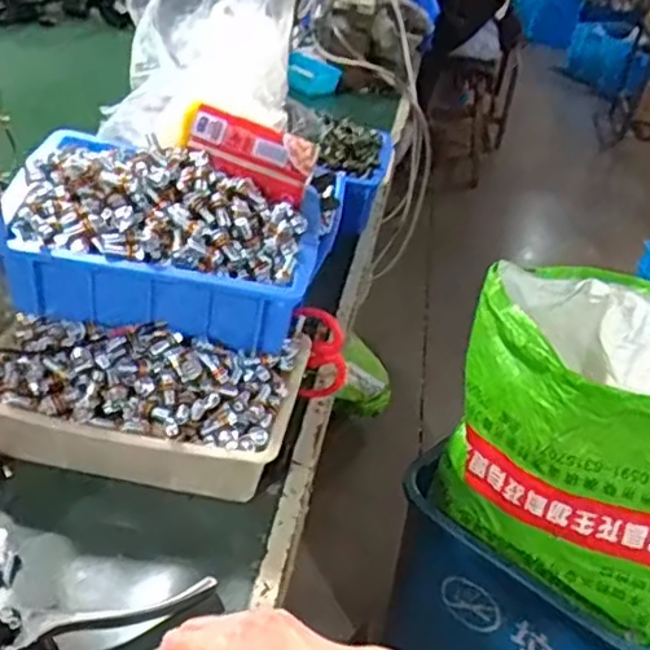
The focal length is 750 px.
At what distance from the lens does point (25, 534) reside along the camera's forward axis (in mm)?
568

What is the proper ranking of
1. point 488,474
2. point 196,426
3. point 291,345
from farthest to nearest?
point 488,474 > point 291,345 > point 196,426

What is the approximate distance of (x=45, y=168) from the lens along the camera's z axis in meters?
0.635

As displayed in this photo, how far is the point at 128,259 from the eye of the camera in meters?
0.590

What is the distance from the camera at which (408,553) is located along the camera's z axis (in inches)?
44.53

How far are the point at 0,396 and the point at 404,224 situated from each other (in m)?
1.269

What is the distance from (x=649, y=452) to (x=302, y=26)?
128.6 centimetres

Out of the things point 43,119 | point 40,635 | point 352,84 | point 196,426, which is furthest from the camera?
point 352,84

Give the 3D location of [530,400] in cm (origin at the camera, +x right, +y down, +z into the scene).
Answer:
(23.7, 8.7, 85.1)

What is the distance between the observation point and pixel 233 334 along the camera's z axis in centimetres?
62.8

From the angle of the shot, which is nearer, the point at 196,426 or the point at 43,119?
the point at 196,426

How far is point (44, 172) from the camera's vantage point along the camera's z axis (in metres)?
0.632

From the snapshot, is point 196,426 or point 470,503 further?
point 470,503

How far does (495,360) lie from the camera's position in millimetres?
913

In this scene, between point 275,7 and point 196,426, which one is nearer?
point 196,426

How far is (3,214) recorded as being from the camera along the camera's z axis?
60.8 cm

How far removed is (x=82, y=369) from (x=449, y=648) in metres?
0.806

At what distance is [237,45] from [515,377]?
471 mm

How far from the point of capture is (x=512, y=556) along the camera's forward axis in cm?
93.0

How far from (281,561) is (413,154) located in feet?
4.189

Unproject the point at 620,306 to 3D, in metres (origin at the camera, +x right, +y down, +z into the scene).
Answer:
(0.418, -0.027, 1.043)

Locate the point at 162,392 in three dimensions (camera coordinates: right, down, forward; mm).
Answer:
(-124, 53, 582)

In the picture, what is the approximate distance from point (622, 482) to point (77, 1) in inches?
60.96
